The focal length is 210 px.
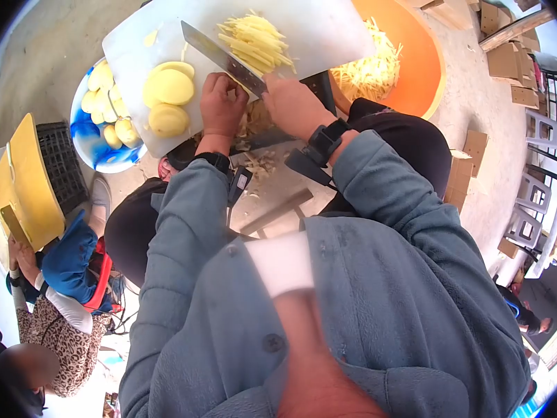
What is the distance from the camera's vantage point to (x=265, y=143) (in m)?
0.430

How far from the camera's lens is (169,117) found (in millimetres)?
343

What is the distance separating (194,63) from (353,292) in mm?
448

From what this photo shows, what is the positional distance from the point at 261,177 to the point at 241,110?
38.0 cm

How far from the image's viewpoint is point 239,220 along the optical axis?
2.484 ft

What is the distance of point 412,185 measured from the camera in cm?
23.5

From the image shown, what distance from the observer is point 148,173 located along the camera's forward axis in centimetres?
64.2

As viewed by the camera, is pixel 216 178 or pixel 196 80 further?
pixel 196 80

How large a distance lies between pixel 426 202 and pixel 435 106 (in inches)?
21.78

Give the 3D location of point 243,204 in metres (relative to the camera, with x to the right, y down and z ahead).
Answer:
(-0.123, -0.016, 0.736)

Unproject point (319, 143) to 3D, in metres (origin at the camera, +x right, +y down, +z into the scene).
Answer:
(0.053, -0.085, 0.264)

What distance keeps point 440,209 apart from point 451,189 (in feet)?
2.350

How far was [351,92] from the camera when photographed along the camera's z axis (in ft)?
2.060

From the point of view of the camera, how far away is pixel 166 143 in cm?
37.1

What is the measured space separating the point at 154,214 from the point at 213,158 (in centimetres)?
12.6

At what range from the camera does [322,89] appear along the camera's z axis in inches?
15.49

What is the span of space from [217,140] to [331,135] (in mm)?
189

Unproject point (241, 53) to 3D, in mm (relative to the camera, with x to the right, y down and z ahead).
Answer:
(-74, -297, 328)

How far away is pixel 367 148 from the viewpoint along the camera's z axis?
247mm
